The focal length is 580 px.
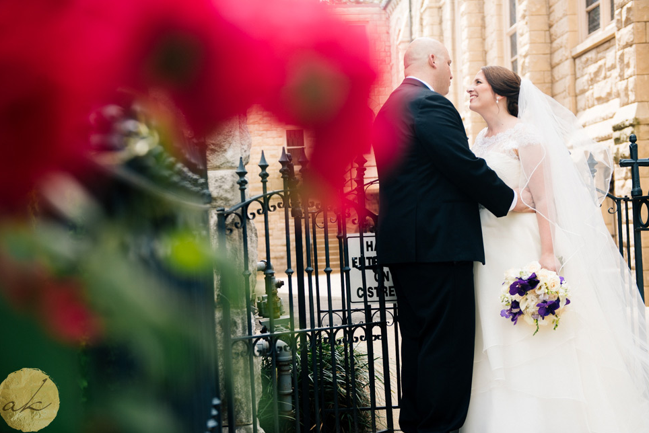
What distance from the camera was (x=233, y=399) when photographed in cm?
326

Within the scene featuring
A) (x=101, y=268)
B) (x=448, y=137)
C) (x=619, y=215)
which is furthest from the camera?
(x=619, y=215)

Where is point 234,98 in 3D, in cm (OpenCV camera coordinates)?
(-5, -6, 32)

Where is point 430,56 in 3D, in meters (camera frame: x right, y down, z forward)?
(0.57, -0.86, 3.11)

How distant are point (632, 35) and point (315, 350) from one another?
615cm

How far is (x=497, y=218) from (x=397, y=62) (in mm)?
2902

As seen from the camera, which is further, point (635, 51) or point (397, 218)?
point (635, 51)

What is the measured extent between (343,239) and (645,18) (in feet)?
19.0

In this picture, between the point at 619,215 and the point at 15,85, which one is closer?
the point at 15,85

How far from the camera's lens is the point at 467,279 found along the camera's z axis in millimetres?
2982

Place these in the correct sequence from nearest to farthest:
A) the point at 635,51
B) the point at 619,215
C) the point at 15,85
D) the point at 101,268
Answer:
1. the point at 15,85
2. the point at 101,268
3. the point at 619,215
4. the point at 635,51

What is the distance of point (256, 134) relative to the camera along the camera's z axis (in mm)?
363

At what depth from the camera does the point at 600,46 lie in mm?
8224

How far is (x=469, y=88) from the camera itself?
3.35 m

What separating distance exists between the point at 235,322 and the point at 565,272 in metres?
1.86

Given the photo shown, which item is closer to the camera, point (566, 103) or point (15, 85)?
point (15, 85)

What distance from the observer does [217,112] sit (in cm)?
33

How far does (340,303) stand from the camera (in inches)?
391

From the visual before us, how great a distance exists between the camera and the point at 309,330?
137 inches

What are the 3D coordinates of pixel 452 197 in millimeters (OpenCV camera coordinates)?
(656, -99, 2966)

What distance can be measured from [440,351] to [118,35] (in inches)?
113

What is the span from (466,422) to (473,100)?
1836 mm

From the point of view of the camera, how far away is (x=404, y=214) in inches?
118
